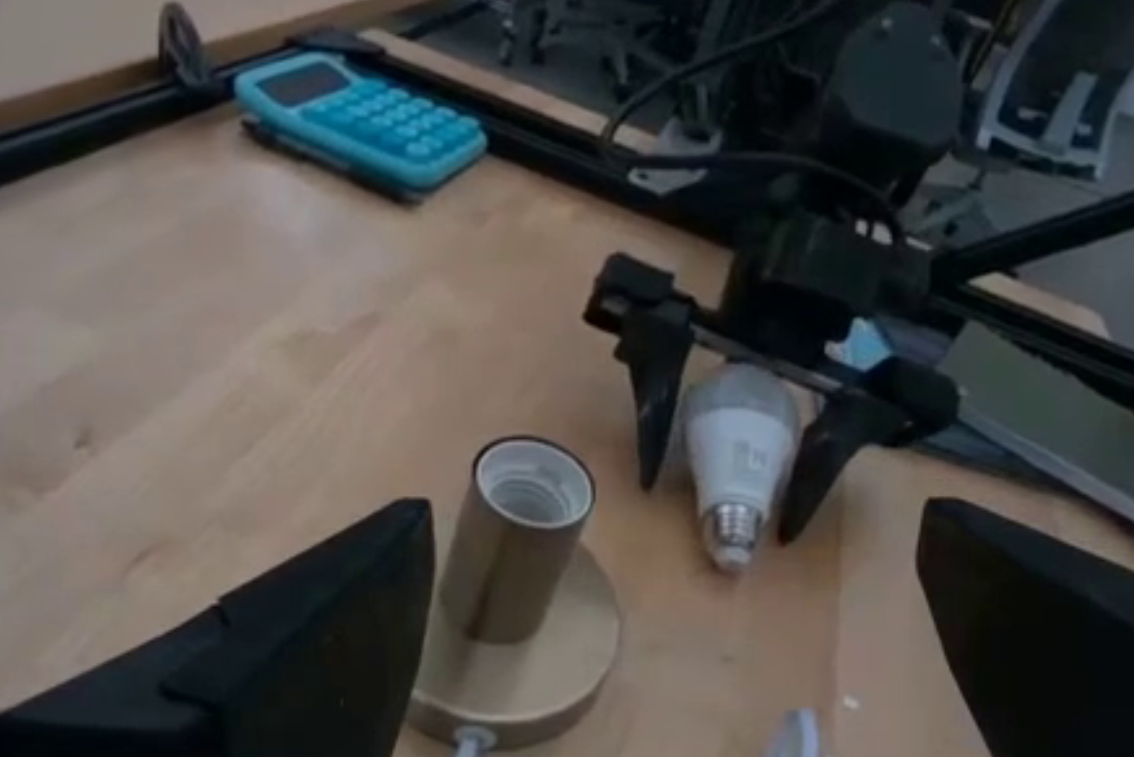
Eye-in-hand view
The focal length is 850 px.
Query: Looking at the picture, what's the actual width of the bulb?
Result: 4.3 cm
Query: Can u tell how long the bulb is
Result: 9.8 cm
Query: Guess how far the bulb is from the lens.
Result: 39.8 cm
